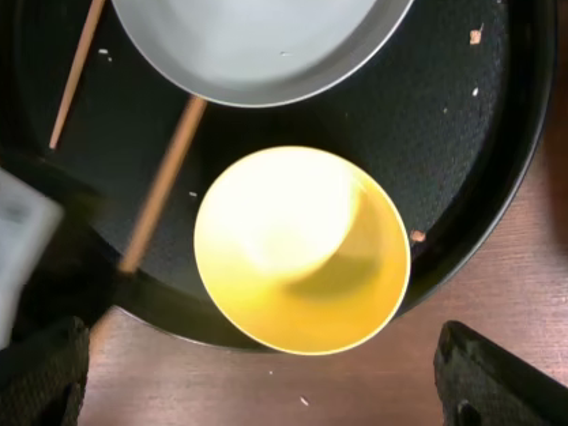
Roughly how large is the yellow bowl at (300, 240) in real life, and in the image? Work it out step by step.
Actual size ≈ 12.2 cm
Opposite edges: (224, 172), (381, 329)
Size in the image = √((381 - 224)² + (329 - 172)²) = 222 px
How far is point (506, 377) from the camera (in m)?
0.069
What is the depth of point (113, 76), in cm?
30.7
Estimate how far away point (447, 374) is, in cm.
8.9
